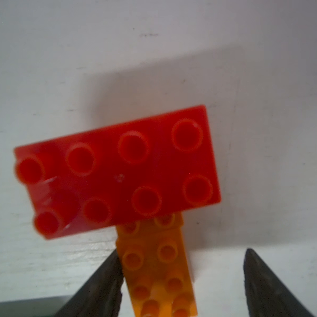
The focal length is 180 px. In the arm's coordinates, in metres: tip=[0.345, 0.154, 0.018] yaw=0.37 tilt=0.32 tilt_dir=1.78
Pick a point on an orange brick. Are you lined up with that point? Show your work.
Orange brick: pixel (158, 264)
Where the gripper would land: (181, 258)
Error right in the picture ~ -0.011 m
Error up in the picture ~ 0.005 m (as if seen from straight overhead; perspective puts the point's pixel below the landing spot)
Picture right, in the arm's axes = (cos(yaw), sin(yaw)) = (cos(0.37), sin(0.37)) = (0.932, 0.362)
Picture up, in the arm's axes = (-sin(yaw), cos(yaw)) = (-0.362, 0.932)
Move = error right * picture right + error up * picture up = -0.011 * (0.932, 0.362) + 0.005 * (-0.362, 0.932) = (-0.012, 0.001) m
New position = tip + move = (0.345, 0.154) + (-0.012, 0.001) = (0.333, 0.155) m
Distance to move = sqrt((-0.012)**2 + 0.001**2) = 0.012 m
Lined up (within 0.02 m)? 0.012 < 0.02, so yes
